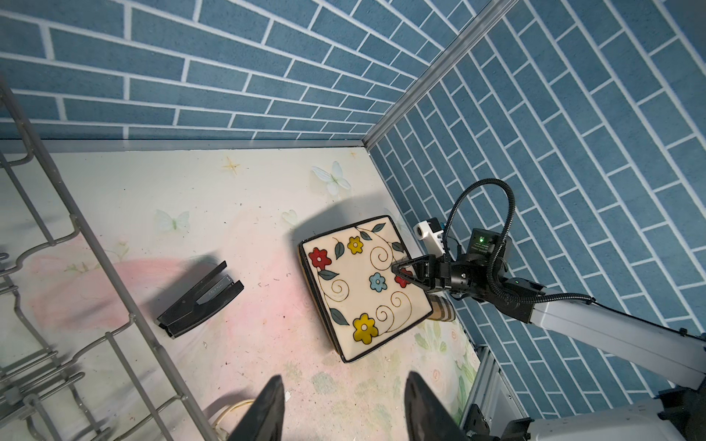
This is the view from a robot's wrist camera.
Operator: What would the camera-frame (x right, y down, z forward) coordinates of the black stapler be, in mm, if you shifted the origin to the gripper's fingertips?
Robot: [-176, 19, 238]
